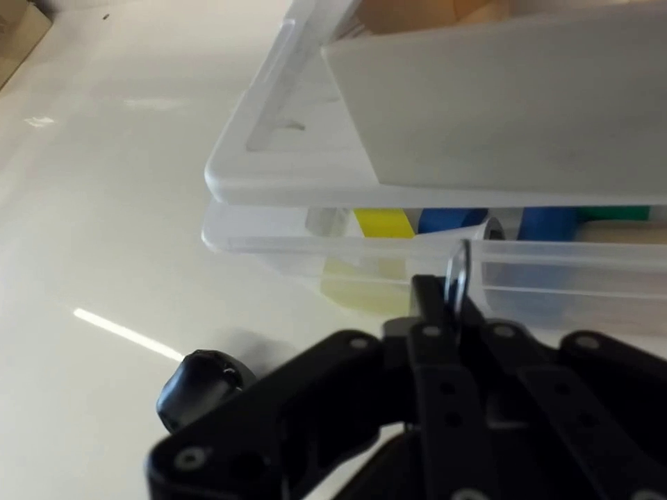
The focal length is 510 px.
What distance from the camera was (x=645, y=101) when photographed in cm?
14.2

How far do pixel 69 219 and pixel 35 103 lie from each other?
29.7 cm

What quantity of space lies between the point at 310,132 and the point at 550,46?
130 millimetres

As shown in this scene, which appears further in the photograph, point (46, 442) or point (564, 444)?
point (46, 442)

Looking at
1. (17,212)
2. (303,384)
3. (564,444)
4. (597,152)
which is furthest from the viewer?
(17,212)

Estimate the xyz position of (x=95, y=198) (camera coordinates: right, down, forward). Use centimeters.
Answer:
(-24.2, -5.3, 52.4)

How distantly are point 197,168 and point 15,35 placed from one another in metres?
0.55

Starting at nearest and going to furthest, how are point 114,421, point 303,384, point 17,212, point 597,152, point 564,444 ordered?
point 564,444 → point 303,384 → point 597,152 → point 114,421 → point 17,212

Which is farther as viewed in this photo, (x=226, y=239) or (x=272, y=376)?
(x=226, y=239)

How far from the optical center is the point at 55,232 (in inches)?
20.44

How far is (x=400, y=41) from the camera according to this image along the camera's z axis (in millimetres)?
152

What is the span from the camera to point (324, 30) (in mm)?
293

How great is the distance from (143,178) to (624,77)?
0.46m

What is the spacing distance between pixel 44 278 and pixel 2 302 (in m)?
0.05

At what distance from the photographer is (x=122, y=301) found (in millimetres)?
423

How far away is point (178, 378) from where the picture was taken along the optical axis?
29.1 centimetres

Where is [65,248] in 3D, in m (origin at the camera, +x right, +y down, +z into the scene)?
(-0.259, -0.001, 0.497)

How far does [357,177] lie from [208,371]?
0.481 feet

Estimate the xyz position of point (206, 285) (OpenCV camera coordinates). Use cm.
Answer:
(-9.8, 2.8, 39.4)

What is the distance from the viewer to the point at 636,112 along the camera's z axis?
0.15 m

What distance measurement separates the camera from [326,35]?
29.0 cm

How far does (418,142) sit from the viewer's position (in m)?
0.18

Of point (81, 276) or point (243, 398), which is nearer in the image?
point (243, 398)
